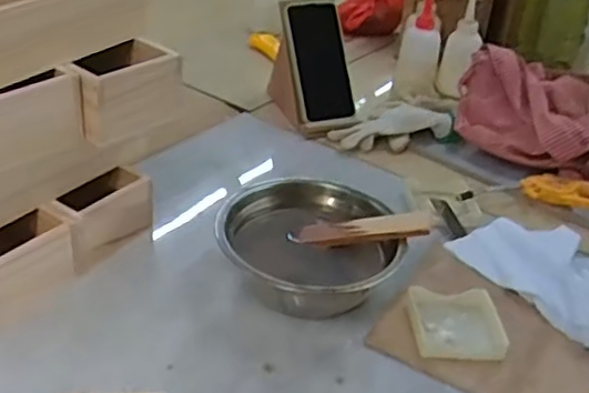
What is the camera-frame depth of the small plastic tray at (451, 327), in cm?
60.6
